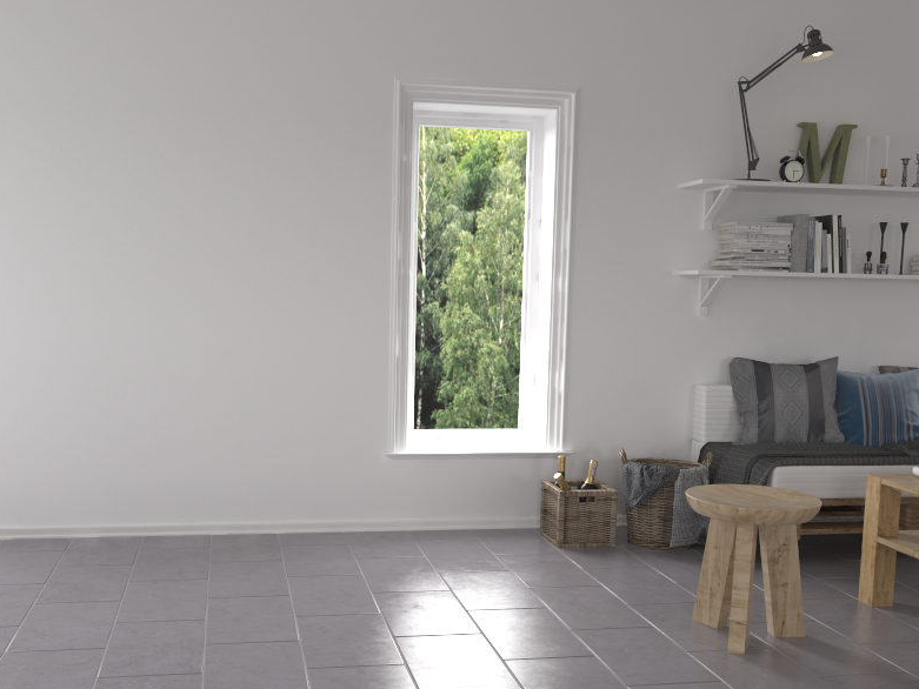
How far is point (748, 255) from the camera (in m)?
5.008
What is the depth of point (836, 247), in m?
5.000
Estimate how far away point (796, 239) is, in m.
4.968
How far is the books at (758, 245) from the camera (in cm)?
500.0
